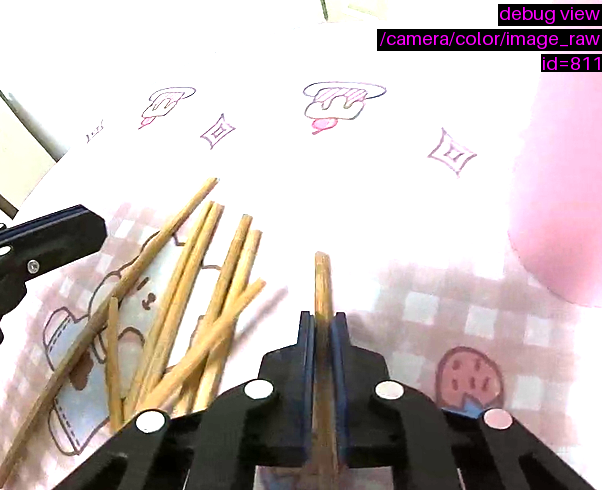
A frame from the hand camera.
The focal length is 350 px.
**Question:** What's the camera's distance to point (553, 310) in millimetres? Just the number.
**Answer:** 108

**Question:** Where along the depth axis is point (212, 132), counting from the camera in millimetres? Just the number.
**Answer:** 214

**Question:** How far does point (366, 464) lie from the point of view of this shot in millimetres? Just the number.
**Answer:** 67

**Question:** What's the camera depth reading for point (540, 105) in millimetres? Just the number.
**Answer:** 86

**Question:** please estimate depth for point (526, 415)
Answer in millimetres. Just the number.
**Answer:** 93

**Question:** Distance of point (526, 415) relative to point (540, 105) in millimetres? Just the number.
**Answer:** 105

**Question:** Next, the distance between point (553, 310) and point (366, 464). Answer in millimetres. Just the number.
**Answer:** 96

